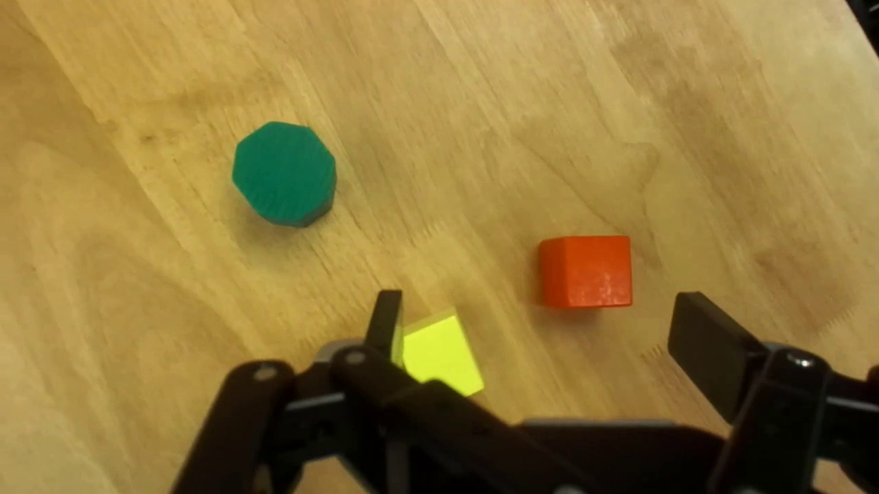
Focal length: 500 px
(1) In a horizontally mirrored copy of this shot, the green block near 285,162 sits on which side of the orange block near 584,261, left or right?
Solution: Right.
(2) Slicing the image top to bottom at a point between the green block near 285,162 and the orange block near 584,261, would the orange block near 584,261 be in the right or left half?
Solution: Right.
